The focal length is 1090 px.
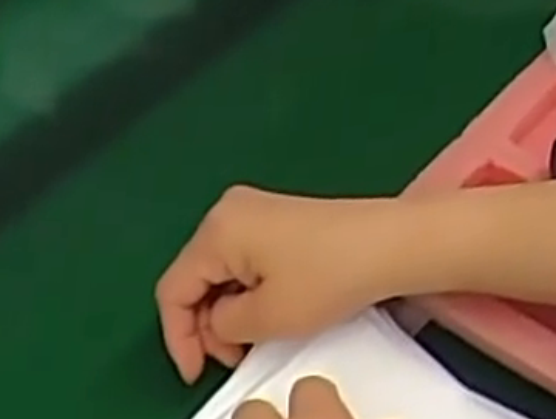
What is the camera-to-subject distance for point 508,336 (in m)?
0.49

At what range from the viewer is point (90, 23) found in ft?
2.67

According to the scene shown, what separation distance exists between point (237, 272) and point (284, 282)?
0.92 inches

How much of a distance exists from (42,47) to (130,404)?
1.245ft

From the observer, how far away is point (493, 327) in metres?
0.49

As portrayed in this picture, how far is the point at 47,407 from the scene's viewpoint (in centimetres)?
50.3

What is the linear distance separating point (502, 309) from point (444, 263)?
46 millimetres

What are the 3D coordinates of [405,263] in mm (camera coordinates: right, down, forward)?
(54, 23, 466)

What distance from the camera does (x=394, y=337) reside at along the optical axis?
0.49 meters

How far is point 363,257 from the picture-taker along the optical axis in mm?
463

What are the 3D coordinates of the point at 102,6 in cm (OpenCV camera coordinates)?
(-13.1, -15.1, 81.4)

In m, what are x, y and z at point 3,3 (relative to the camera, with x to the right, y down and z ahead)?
(-0.197, -0.147, 0.779)

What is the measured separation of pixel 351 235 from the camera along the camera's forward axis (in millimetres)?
461

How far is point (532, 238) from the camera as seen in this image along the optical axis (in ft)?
1.53

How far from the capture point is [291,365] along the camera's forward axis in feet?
1.58
